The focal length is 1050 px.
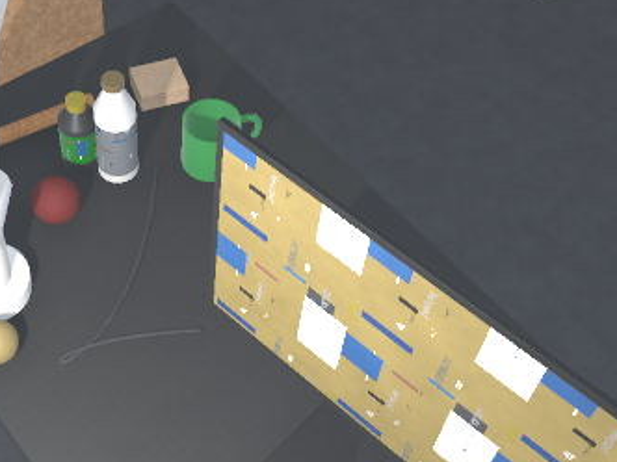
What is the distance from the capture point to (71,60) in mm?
1620

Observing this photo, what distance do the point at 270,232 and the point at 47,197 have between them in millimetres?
475

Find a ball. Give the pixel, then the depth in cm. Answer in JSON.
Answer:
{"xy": [54, 199], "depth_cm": 138.4}

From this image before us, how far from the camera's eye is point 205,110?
1.499 meters

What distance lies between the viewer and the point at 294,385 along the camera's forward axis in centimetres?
132.9

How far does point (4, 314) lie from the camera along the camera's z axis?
132.2 centimetres

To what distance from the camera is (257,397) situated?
131.2cm

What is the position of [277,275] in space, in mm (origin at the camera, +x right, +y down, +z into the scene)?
(-31, 45, 1070)

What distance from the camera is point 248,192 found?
101.0cm

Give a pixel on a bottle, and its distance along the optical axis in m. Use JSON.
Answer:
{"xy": [116, 130], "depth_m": 1.398}

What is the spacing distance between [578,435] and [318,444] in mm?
448

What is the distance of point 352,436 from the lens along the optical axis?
4.217ft

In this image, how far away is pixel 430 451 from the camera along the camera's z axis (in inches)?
42.32

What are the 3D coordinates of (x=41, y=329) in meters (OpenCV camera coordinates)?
(-0.344, 0.128, 1.335)
